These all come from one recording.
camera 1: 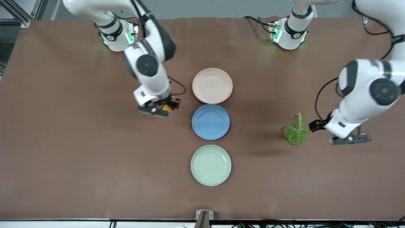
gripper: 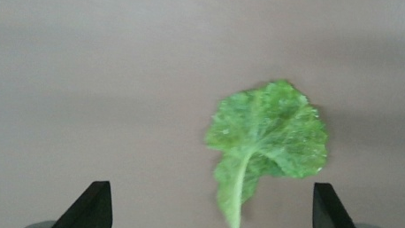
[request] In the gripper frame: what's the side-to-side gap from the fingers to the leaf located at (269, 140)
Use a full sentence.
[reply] Laterally, the leaf located at (269, 140) lies away from the gripper tips by 4.9 cm to the right.
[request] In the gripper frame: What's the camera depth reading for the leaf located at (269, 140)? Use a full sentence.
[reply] The leaf located at (269, 140) lies at roughly 37.1 cm from the camera.
